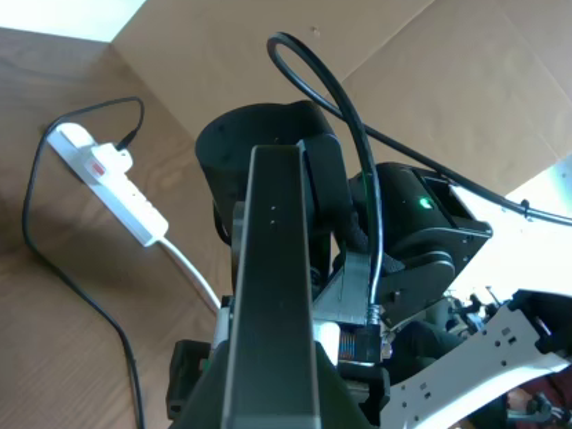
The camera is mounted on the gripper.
Prompt: What's the z-distance of point (418, 53) from the camera? In centimeters, please.
Response: 89.1 centimeters

Prompt: distance from camera to point (84, 218)? In centimeters, please.
Response: 57.7 centimeters

Prompt: Tell which is farther away: point (514, 15) or point (35, 286).
Response: point (514, 15)

Prompt: Give me the range from the camera to point (456, 133). In centimeters, please.
Response: 91.9 centimeters

Prompt: Depth of point (521, 346) from the viewer? In centimeters, please.
Response: 41.6 centimeters

Prompt: Say how far point (35, 286) is from point (514, 15). In centimeters, please.
Response: 91.5 centimeters

Prompt: What is the depth value of point (450, 122)? In centimeters, please.
Response: 91.5 centimeters

